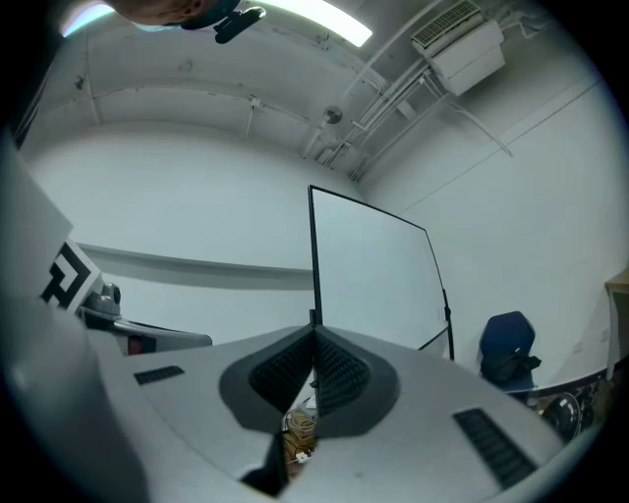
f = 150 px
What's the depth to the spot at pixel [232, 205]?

105.8 cm

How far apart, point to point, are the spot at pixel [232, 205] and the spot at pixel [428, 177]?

204.2 cm

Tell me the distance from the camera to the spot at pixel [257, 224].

112.3 cm

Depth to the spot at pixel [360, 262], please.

66.4 cm

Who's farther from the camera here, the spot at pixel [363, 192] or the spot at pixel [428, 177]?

The spot at pixel [363, 192]

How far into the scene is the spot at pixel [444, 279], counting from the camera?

117.6 cm

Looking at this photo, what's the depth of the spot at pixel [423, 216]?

143.4 cm

